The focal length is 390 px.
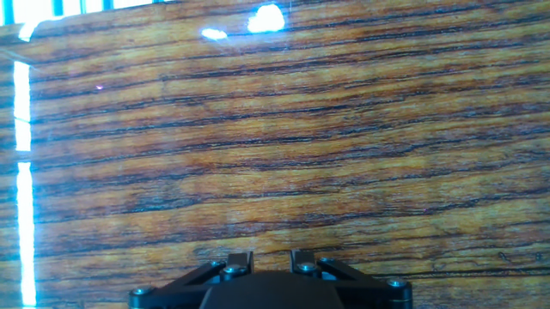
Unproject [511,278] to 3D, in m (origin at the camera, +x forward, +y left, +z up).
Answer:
(0.295, -0.177, -0.097)

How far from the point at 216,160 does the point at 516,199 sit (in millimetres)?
231

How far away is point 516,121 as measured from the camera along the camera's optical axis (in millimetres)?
296

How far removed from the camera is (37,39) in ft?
1.004

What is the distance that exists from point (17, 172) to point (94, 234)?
0.078 m

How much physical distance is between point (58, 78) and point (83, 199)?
0.097 metres

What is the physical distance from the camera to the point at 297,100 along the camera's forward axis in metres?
0.301

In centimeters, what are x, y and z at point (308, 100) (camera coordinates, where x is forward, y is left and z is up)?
(30.1, -2.4, 3.9)

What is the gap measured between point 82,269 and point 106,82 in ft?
0.481

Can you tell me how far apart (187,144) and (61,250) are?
129 mm

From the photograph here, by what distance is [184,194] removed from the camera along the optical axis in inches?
11.90

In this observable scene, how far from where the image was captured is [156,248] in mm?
303

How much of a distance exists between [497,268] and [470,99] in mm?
130

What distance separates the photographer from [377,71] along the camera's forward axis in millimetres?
299

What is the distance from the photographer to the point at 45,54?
12.04 inches

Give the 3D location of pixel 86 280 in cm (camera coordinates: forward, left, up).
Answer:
(30.4, 14.9, -10.1)

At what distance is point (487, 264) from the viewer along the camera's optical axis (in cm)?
29.5

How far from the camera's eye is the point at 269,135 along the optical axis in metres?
0.302
